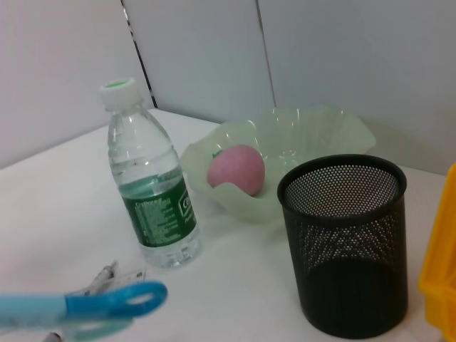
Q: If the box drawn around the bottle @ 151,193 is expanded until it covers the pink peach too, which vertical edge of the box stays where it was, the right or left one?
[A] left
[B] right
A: A
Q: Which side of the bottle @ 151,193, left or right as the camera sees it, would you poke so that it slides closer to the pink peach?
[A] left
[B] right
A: A
